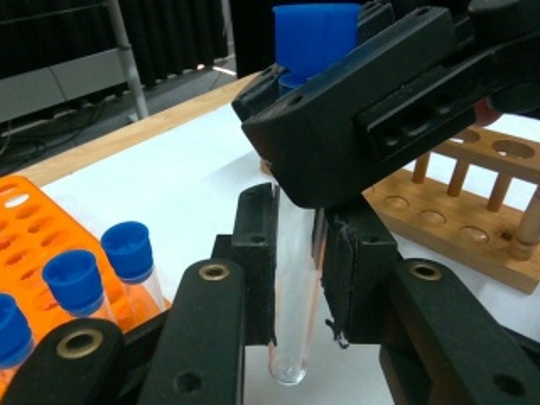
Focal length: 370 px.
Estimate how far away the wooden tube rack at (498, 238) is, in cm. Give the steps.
Actual size ≈ 8.9 cm
Edges: (451, 256), (507, 135)
Size in the image = sqrt((507 - 451)^2 + (256 - 135)^2) = 133 px
Depth = focal length * actual size / size in the image = 370 * 8.9 / 133 = 24.8 cm
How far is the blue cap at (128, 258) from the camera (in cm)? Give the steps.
Actual size ≈ 2.2 cm
Edges: (122, 222), (133, 282)
Size in the image = sqrt((133 - 122)^2 + (282 - 222)^2) = 61 px
Depth = focal length * actual size / size in the image = 370 * 2.2 / 61 = 13.3 cm
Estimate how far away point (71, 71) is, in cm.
153.5
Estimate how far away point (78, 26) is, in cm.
182.7
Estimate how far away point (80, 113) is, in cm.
202.6
